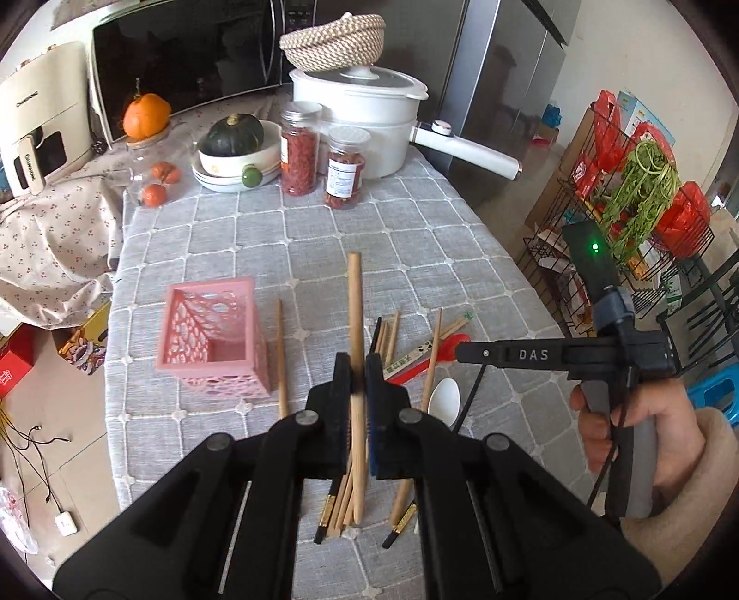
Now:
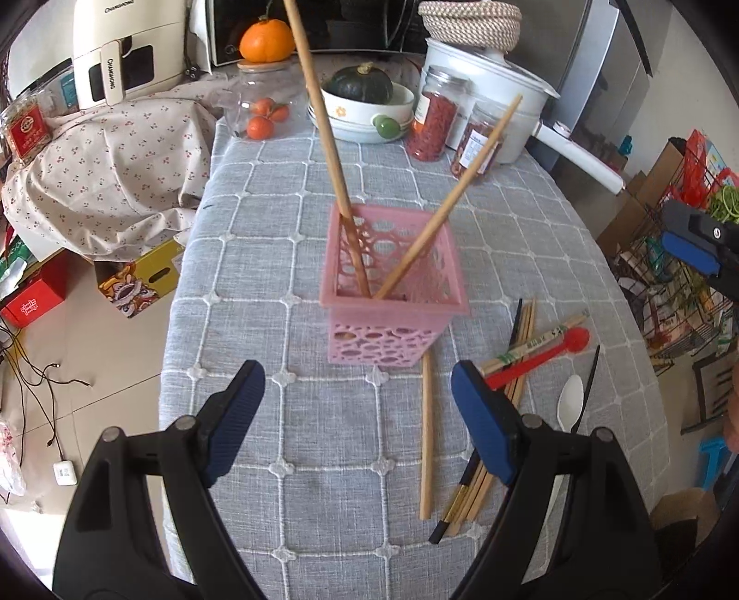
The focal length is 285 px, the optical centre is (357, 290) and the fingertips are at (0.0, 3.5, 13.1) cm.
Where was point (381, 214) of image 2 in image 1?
[204, 288]
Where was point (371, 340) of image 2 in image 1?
[215, 384]
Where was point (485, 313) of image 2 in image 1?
[341, 339]
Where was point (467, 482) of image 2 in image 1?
[334, 493]
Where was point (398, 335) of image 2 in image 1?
[229, 380]
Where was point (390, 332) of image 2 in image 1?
[222, 379]
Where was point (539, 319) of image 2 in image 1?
[405, 335]
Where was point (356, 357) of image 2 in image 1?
[221, 395]
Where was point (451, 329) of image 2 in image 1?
[306, 360]
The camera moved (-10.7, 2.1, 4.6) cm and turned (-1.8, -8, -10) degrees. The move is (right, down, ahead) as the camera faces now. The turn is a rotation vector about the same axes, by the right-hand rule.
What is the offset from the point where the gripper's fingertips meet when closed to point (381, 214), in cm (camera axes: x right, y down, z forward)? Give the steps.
Match in image 1: (204, 288)
Lens distortion: too large to triangulate
Depth ≈ 17.5 cm
Right of the camera = (x - centre x) × depth / focal length = (381 - 357) × 17.5 / 285 = 1.5 cm
Down from the camera = (y - centre y) × depth / focal length = (214 - 290) × 17.5 / 285 = -4.7 cm
Offset = (right, down, depth) - fingertips = (1.5, -4.7, 17.5) - (0.0, 3.5, 13.1) = (1.5, -8.2, 4.4) cm
Between the fingers? no
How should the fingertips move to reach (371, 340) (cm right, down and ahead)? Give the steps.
Match in image 1: (215, 384)
Lens distortion: too large to triangulate
Depth ≈ 17.6 cm
Right of the camera = (x - centre x) × depth / focal length = (371 - 357) × 17.6 / 285 = 0.9 cm
Down from the camera = (y - centre y) × depth / focal length = (340 - 290) × 17.6 / 285 = 3.1 cm
Offset = (right, down, depth) - fingertips = (0.9, 3.1, 17.6) - (0.0, 3.5, 13.1) = (0.9, -0.4, 4.5) cm
Between the fingers? no
